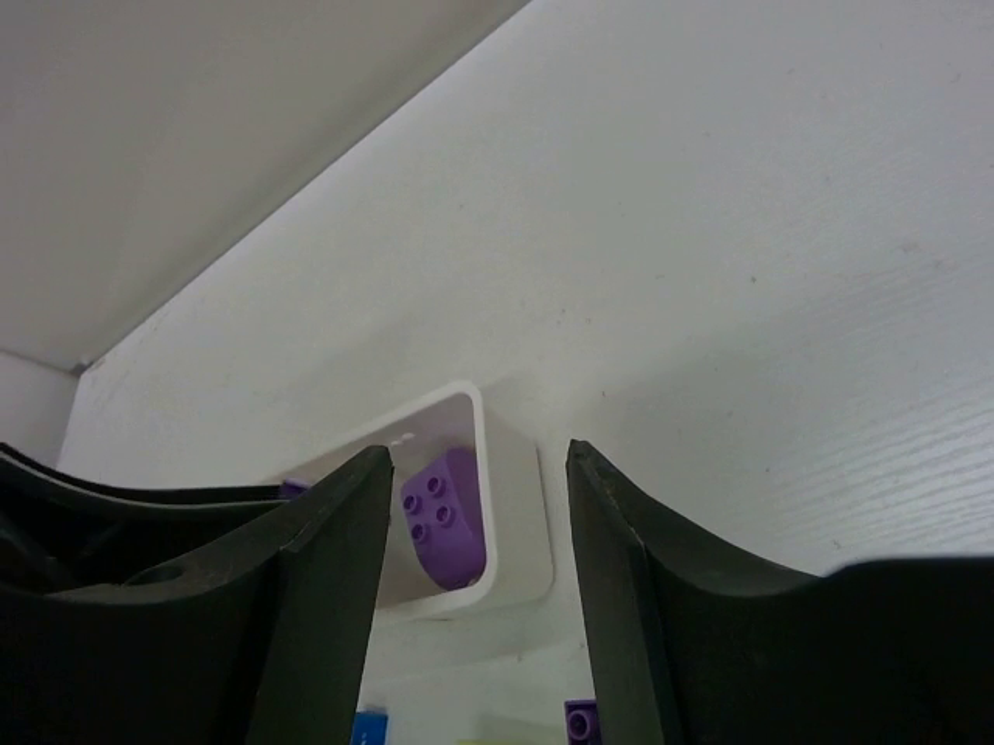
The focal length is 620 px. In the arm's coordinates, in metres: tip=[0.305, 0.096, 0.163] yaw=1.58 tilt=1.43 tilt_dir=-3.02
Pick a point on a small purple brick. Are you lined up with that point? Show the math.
Small purple brick: at (440, 497)
Going straight down, the gripper lands at: (704, 561)
Gap right in the image ≈ -0.104 m
Gap up in the image ≈ 0.036 m
Image right, in the arm's axes = (cos(yaw), sin(yaw)) = (cos(1.58), sin(1.58)) = (-0.009, 1.000)
Image up, in the arm's axes = (-sin(yaw), cos(yaw)) = (-1.000, -0.009)
Move = gap right * image right + gap up * image up = -0.104 * (-0.009, 1.000) + 0.036 * (-1.000, -0.009) = (-0.035, -0.104) m
Target = tip + move = (0.305, 0.096) + (-0.035, -0.104) = (0.270, -0.008) m
Length of the move = sqrt((-0.035)^2 + (-0.104)^2) = 0.110 m
Lined up (within 0.02 m)? 0.110 >= 0.02, so no
